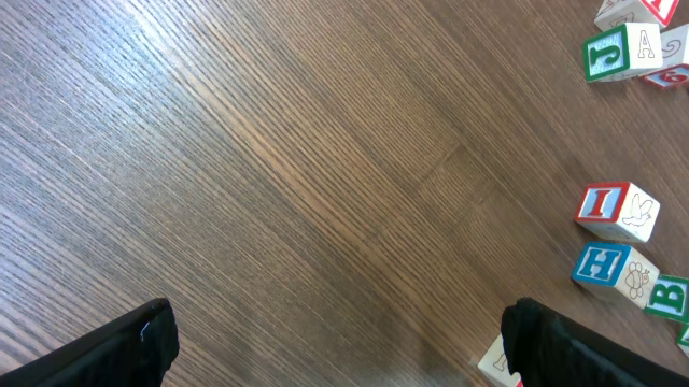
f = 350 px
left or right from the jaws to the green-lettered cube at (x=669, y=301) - right
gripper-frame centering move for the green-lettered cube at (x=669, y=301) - 231 mm to the right; 104 mm down
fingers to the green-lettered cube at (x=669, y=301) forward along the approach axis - 117 mm
